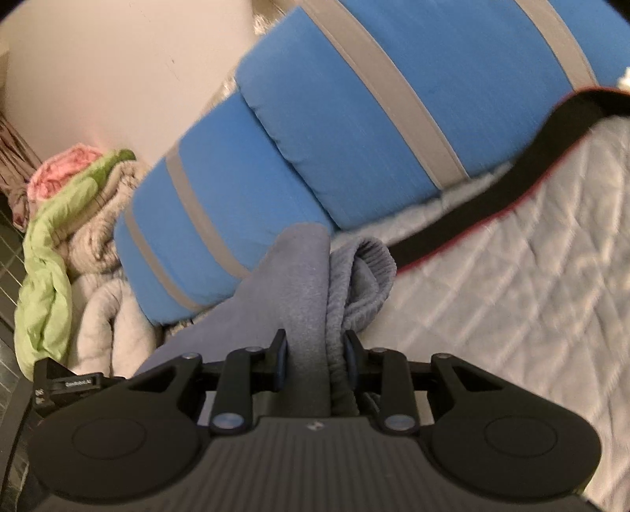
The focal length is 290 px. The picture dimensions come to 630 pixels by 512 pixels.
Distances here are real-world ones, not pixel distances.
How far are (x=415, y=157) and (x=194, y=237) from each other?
16.14 inches

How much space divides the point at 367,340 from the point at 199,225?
1.230ft

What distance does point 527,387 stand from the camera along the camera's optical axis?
0.464 ft

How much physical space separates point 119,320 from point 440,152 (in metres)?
0.795

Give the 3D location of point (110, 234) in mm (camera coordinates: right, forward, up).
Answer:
(-601, 716, 96)

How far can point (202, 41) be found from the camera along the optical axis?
568 mm

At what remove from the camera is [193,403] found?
0.071 metres

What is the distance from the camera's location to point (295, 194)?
0.432 meters

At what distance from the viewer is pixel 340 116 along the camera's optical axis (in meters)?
0.321

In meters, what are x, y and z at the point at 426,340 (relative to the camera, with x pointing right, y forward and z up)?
(0.100, 0.238, -0.065)

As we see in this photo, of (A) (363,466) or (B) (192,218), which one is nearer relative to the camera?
(A) (363,466)

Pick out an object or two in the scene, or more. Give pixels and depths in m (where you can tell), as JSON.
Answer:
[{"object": "quilt", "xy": [532, 276], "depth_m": 0.191}, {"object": "green cloth", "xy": [47, 252]}]

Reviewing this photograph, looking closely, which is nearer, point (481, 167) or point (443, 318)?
point (443, 318)

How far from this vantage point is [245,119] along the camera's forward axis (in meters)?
0.423

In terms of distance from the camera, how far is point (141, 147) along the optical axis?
876 millimetres

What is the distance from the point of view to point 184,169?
47.4 cm

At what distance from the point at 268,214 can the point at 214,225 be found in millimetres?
116

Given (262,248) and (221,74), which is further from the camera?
(221,74)
